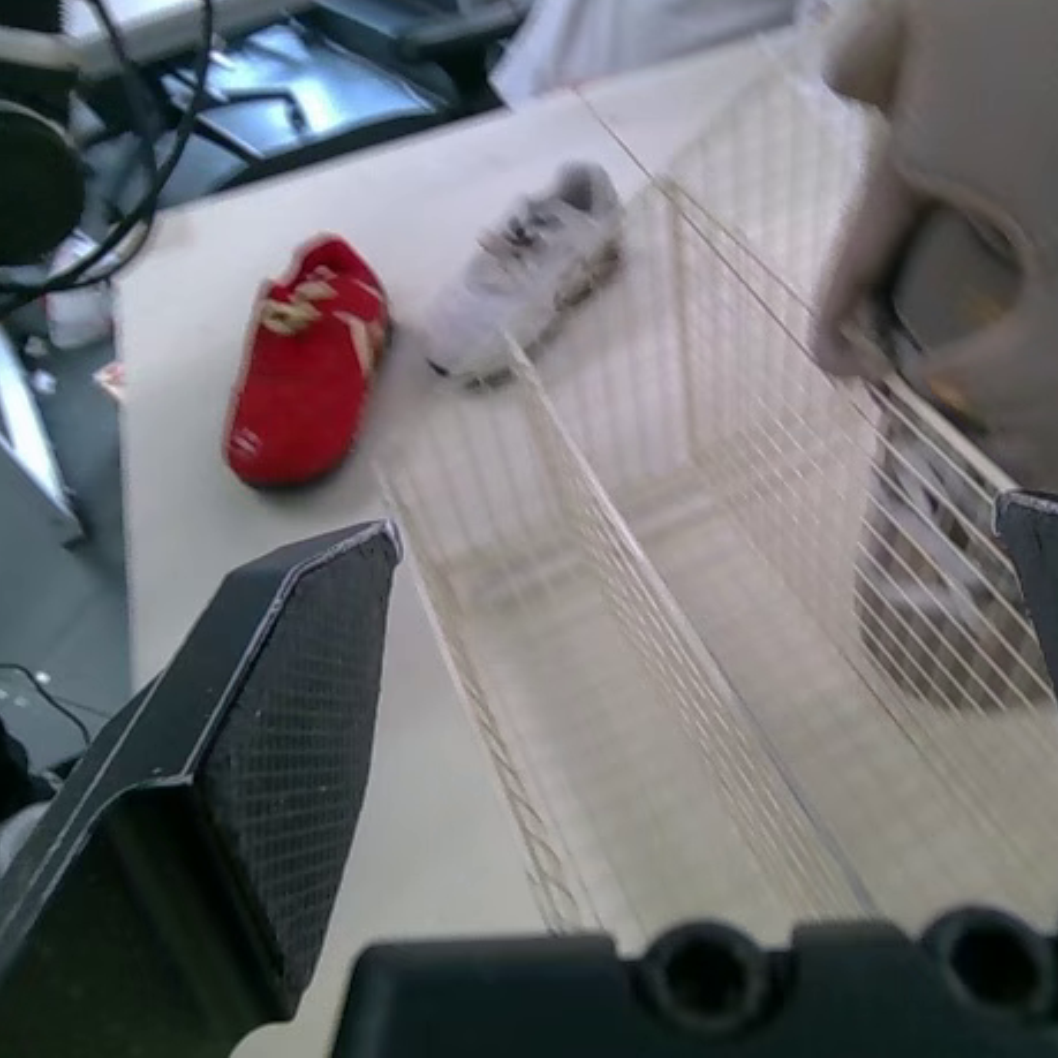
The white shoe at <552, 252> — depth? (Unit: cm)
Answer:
51.5 centimeters
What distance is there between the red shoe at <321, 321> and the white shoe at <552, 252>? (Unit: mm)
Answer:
134 millimeters
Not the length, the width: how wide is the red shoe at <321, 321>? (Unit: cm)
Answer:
7.1 centimeters
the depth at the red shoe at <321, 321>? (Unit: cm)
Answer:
49.0 centimeters
